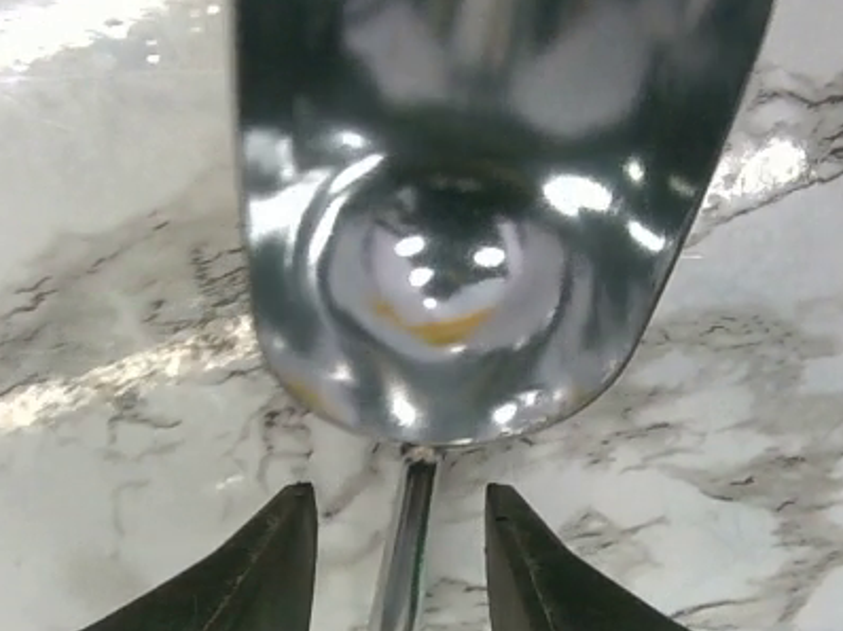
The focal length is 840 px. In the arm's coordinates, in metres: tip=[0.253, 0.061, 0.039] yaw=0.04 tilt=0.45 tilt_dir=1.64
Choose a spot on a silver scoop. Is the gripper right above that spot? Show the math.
Silver scoop: pixel (492, 77)
Spot straight below the gripper: (405, 440)
Error right in the picture ≈ 0.016 m
Error up in the picture ≈ 0.071 m
Picture right, in the arm's axes = (cos(yaw), sin(yaw)) = (cos(0.04), sin(0.04)) = (0.999, 0.040)
Picture up, in the arm's axes = (-sin(yaw), cos(yaw)) = (-0.040, 0.999)
Move = error right * picture right + error up * picture up = 0.016 * (0.999, 0.040) + 0.071 * (-0.040, 0.999) = (0.013, 0.072) m
Goal = tip + move = (0.253, 0.061) + (0.013, 0.072) = (0.266, 0.133) m
Distance to move = sqrt(0.013^2 + 0.072^2) = 0.073 m
Lined up (within 0.02 m)? 0.073 >= 0.02, so no
